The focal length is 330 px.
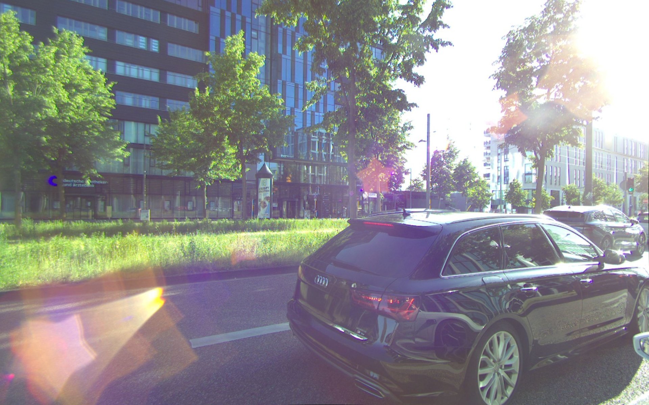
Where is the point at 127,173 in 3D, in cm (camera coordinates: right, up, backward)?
(-2274, 344, -3805)

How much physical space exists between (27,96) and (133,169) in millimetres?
26397

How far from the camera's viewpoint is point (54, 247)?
6.70m

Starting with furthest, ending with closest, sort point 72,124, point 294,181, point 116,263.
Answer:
point 294,181 → point 72,124 → point 116,263

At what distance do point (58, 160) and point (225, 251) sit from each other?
22.6 m

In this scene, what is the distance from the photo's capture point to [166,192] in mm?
40294

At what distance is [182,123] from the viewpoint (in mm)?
28177

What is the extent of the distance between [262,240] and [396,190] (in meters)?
32.3

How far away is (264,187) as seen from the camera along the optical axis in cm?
2964

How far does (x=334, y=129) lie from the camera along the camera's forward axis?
368 inches

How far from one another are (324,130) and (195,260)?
484 cm

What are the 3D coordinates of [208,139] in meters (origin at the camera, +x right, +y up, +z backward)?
(-6.36, 3.37, -17.88)

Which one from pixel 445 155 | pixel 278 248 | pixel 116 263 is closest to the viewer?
pixel 116 263

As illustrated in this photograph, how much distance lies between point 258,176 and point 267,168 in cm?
100

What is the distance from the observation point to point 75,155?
23.4 m

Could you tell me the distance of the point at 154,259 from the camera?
6791mm

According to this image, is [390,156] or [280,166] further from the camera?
[280,166]

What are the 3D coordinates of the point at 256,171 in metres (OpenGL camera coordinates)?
(-6.26, 2.86, -29.65)

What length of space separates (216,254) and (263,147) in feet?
41.1

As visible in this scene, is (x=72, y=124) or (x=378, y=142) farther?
(x=378, y=142)

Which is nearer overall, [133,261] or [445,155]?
[133,261]

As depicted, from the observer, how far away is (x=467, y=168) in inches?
1124

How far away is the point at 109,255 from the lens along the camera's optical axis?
7.00 m
